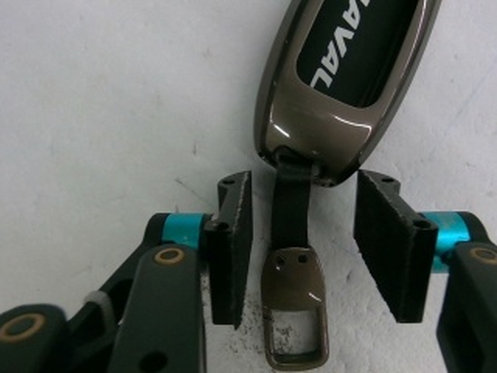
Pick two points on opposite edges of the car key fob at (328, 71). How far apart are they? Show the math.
True span ≈ 3.7 cm
Edges: (271, 48), (399, 101)
Apparent span = √((399 - 271)² + (101 - 48)²) = 139 px
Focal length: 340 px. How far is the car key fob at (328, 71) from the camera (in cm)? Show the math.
Distance from the camera = focal length × true span / apparent span = 340 × 3.7 / 139 = 9.1 cm
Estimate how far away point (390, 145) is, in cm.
10.9
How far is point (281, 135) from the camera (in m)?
0.08
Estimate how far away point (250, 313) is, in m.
0.11
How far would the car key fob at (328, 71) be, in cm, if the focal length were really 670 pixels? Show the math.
Distance from the camera = focal length × true span / apparent span = 670 × 3.7 / 139 = 17.8 cm
